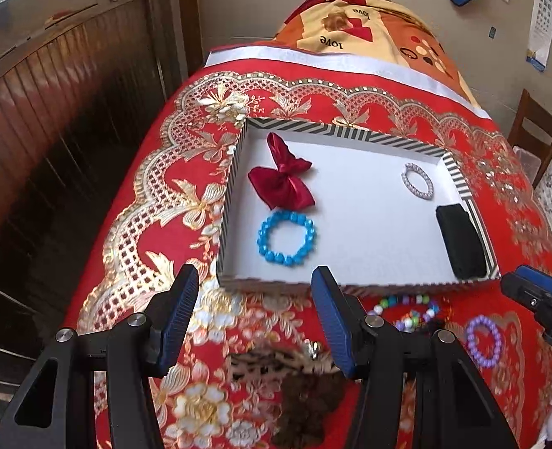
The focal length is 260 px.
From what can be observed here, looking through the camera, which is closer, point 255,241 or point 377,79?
point 255,241

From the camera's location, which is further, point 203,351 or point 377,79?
point 377,79

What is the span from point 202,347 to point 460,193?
0.388m

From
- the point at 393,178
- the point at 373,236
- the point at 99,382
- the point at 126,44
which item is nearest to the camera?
the point at 99,382

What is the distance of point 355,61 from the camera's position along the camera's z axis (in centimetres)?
43.1

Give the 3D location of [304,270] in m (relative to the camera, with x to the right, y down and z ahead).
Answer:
(0.028, 0.045, 0.250)

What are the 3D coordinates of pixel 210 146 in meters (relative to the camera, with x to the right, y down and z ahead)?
(-0.091, -0.109, 0.342)

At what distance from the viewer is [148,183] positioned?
11.67 inches

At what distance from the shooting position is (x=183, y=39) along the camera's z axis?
56.9 centimetres

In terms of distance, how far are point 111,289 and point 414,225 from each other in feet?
1.170

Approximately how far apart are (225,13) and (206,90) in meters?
0.443

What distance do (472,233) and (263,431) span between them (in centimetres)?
31.4

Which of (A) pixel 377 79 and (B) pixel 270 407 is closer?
(B) pixel 270 407

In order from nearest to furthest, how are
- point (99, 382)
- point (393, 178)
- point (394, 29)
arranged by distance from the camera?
point (99, 382)
point (393, 178)
point (394, 29)

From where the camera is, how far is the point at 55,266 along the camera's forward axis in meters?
0.284

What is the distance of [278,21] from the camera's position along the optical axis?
611mm

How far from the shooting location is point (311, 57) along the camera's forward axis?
1.425 ft

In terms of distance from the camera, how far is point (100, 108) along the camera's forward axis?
1.164 feet

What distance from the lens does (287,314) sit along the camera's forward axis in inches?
8.95

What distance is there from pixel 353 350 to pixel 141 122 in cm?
63.2

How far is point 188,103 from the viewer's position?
39.4 centimetres

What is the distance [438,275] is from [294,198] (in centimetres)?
19.6

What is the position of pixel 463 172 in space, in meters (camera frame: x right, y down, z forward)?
(0.350, -0.090, 0.377)
